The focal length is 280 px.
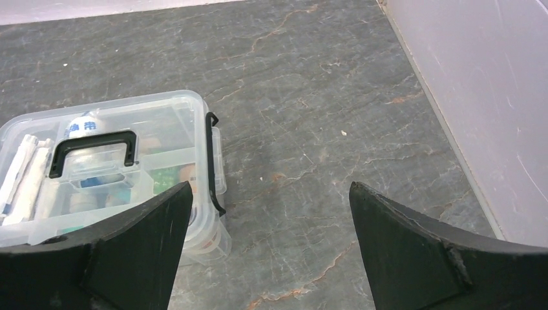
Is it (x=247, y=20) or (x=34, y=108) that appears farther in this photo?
(x=247, y=20)

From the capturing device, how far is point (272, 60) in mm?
509

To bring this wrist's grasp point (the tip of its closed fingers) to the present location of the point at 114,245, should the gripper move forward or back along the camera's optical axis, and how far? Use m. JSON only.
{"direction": "back", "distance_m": 0.072}

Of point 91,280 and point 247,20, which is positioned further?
point 247,20

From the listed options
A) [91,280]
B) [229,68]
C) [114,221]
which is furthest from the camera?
[229,68]

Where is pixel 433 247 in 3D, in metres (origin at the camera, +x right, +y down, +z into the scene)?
(0.042, 0.024, 0.072)

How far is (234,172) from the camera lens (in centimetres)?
39.9

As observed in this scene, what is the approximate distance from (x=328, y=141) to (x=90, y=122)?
0.302 meters

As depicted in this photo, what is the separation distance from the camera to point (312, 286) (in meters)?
0.320

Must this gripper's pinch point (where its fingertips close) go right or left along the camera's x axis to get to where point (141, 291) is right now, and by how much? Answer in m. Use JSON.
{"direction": "left", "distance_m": 0.042}

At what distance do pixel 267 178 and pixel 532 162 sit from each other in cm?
31.3

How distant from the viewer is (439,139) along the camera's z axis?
0.411m

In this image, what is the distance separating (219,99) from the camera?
0.467m

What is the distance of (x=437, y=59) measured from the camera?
460 millimetres

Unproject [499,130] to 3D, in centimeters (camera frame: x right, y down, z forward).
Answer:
(29.0, -3.3, 35.3)

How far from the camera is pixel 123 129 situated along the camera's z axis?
277mm

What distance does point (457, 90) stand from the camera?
0.421 m

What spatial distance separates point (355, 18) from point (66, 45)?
0.585m

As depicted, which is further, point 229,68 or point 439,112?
point 229,68

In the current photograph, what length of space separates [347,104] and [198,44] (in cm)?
30.9

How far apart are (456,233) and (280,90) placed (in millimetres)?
415

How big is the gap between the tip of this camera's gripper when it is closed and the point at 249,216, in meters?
0.227

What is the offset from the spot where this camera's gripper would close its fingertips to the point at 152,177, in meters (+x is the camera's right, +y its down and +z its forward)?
(-0.106, 0.003, 0.102)

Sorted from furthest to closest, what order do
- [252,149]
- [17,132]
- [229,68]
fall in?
1. [229,68]
2. [252,149]
3. [17,132]

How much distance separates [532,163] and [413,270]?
1.140 ft

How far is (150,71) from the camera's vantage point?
0.510 metres

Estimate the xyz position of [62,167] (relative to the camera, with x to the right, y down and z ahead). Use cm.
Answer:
(-19.7, 1.1, 25.9)
